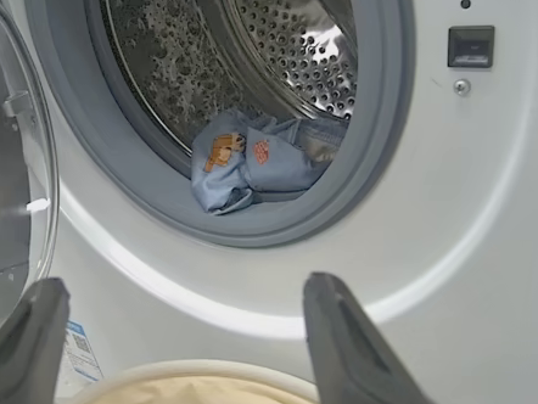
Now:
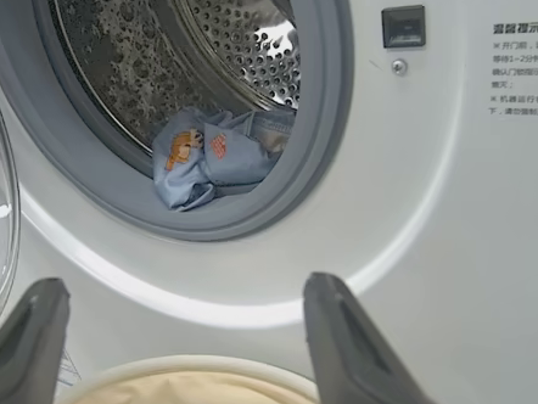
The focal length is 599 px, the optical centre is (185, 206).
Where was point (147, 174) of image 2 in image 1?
[186, 175]
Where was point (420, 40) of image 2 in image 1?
[486, 62]
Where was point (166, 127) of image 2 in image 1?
[206, 127]
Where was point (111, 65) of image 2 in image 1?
[154, 60]
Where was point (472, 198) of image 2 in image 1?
[528, 228]
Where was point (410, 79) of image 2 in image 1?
[472, 100]
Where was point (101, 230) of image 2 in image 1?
[134, 226]
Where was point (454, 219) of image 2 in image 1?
[506, 248]
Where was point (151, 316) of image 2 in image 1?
[178, 317]
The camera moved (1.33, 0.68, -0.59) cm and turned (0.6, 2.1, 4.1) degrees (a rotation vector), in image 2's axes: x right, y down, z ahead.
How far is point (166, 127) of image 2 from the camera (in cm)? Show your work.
Same point in image 1: (206, 127)
Lens distortion: small
Without the rotation = (206, 127) rotated by (-0.6, -2.1, -4.1) degrees = (179, 133)
Parallax in x = 179 - 166 = 13 px
Pixels from centre = 179 - 185 = -6 px
Depth = (focal length × move right - pixels from centre × move ahead) / parallax = (599 × 1.33 - (-6) × (-0.59)) / 13 = (796.67 - 3.54) / 13 = 793.13 / 13 = 61.0 cm
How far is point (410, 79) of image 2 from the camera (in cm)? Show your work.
Same point in image 1: (472, 100)
Lens distortion: small
Without the rotation = (472, 100) rotated by (-0.6, -2.1, -4.1) degrees = (437, 89)
Parallax in x = 437 - 410 = 27 px
Pixels from centre = 437 - 185 = 252 px
Depth = (focal length × move right - pixels from centre × move ahead) / parallax = (599 × 1.33 - 252 × (-0.59)) / 27 = (796.67 - (-148.68)) / 27 = 945.35 / 27 = 35.0 cm
